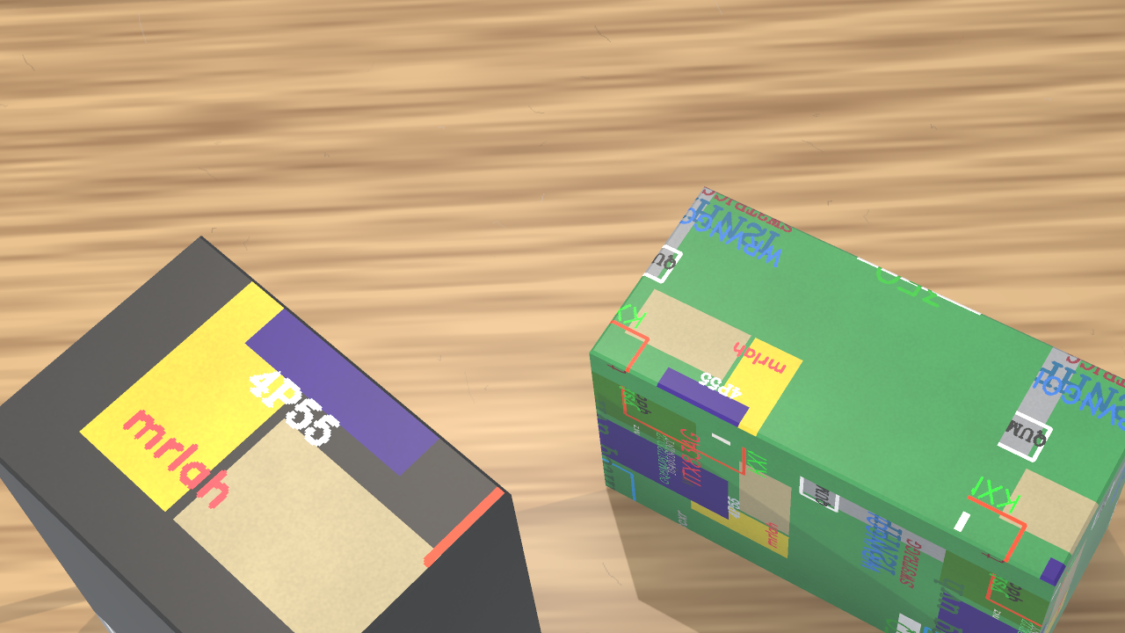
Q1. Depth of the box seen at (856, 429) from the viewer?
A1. 473 mm.

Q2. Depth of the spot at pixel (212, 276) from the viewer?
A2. 405 mm.

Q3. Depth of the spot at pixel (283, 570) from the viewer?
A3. 369 mm.

